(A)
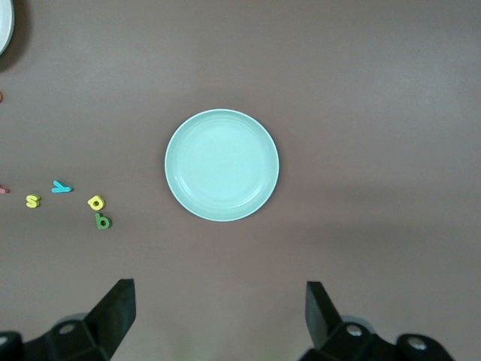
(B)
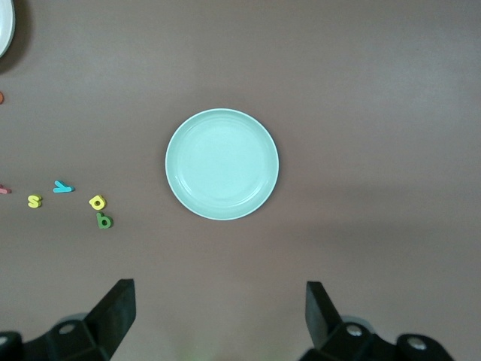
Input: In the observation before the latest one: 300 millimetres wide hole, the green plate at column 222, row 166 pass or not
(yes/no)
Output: Yes.
